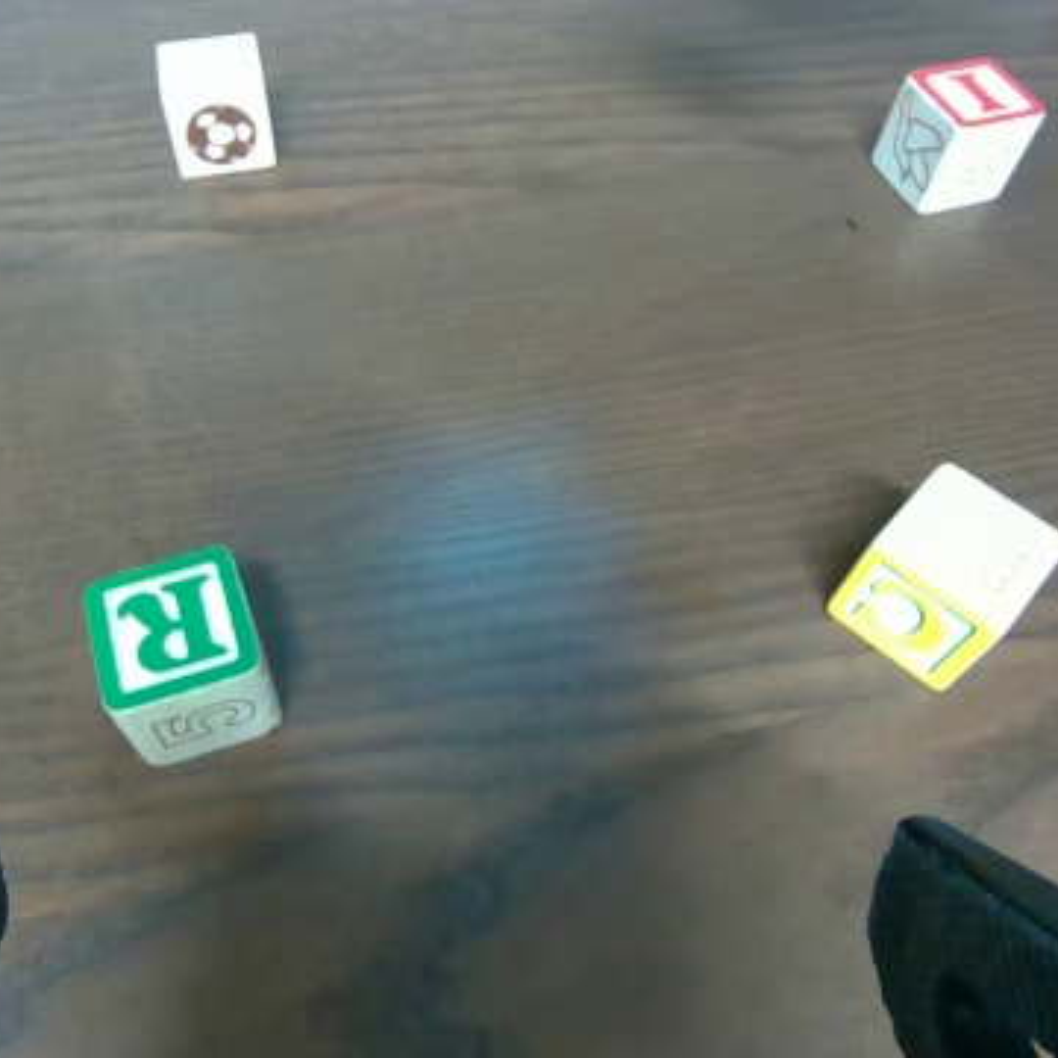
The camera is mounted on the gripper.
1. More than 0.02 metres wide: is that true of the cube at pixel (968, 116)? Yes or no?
yes
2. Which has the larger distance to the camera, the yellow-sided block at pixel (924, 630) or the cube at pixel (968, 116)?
the cube
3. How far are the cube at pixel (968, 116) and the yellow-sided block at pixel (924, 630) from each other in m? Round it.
0.17 metres
